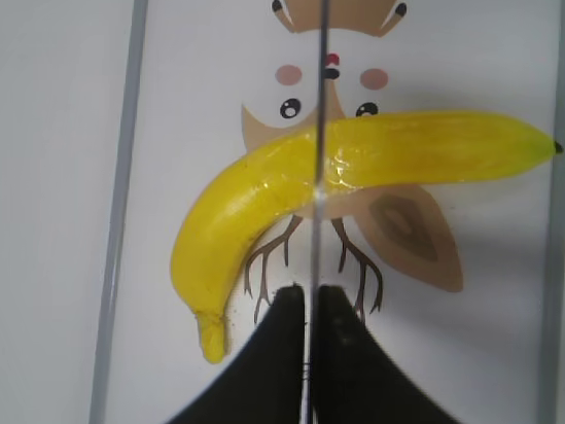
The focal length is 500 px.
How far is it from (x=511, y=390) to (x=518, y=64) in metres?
0.153

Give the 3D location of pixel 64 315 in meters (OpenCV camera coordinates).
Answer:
(-0.119, 0.056, 0.284)

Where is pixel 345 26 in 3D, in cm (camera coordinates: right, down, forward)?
(3.2, -9.5, 25.5)

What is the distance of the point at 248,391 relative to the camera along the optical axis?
0.077 metres

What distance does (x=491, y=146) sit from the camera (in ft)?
0.687

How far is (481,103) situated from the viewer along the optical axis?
242mm

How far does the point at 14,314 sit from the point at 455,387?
0.774 ft

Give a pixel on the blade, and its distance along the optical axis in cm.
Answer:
(322,83), 25.6 cm

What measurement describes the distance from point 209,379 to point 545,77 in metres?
0.222

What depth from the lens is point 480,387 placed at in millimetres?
236

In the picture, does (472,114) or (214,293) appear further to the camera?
(214,293)

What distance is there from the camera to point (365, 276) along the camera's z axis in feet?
0.810

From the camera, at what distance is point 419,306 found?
242mm

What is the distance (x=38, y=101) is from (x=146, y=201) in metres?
0.089

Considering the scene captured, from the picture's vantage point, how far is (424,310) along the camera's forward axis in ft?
0.792

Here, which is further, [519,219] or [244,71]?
[244,71]

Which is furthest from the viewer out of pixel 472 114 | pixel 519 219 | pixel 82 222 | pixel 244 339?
pixel 82 222

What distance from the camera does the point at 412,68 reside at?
248 millimetres
